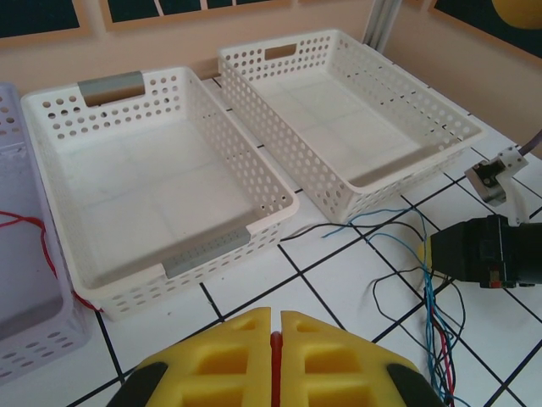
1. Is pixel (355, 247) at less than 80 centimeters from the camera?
yep
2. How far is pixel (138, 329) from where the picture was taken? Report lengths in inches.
about 12.5 inches
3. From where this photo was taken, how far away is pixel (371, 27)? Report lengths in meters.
about 0.775 meters
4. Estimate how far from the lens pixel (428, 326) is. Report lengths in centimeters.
about 35.0 centimeters
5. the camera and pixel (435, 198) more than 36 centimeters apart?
yep
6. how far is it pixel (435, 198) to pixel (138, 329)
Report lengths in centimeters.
about 41.5 centimeters
